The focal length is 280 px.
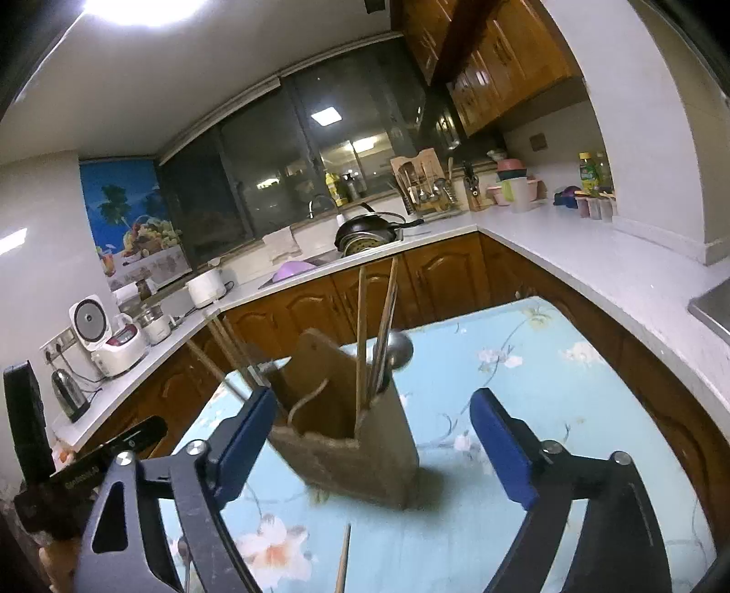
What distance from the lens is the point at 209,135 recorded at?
65.98 inches

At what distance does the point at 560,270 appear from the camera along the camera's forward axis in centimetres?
48.3

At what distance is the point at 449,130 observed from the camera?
1559 mm

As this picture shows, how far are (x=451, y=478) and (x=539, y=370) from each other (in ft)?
0.660

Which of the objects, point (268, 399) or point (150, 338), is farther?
point (150, 338)

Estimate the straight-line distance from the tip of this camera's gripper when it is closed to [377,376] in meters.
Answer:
0.093

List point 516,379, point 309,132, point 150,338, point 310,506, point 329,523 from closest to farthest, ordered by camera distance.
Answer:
point 329,523
point 310,506
point 516,379
point 150,338
point 309,132

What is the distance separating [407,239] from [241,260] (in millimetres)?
1304

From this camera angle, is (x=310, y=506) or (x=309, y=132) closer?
(x=310, y=506)

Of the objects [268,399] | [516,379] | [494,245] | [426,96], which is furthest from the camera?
[426,96]

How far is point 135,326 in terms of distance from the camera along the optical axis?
3.387 ft

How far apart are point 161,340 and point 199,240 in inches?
45.60

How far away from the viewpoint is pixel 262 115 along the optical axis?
5.316 feet

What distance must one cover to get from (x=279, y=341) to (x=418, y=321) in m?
0.752

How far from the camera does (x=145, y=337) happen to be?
1.163m

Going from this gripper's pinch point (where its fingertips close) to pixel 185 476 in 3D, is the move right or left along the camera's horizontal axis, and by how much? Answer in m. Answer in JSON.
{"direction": "left", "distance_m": 0.053}

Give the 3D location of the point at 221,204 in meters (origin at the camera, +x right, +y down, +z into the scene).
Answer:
(-1.197, -0.872, 1.910)

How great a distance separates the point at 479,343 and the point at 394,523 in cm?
32.4

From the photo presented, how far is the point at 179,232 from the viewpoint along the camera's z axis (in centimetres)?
196.8

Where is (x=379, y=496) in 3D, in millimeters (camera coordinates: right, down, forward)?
(9, 188, 244)

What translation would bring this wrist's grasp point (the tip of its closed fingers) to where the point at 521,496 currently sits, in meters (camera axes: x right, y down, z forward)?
(0.044, 0.018, -0.068)

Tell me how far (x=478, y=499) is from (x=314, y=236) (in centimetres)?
177.2

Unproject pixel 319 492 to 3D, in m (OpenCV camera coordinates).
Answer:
(-0.063, 0.218, 0.288)

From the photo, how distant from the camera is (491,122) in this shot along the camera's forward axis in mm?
1072

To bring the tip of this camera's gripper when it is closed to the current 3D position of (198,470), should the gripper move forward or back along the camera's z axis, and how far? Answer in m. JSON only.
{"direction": "back", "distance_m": 0.068}

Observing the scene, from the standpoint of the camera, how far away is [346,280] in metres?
1.312

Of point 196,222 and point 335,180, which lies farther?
point 196,222
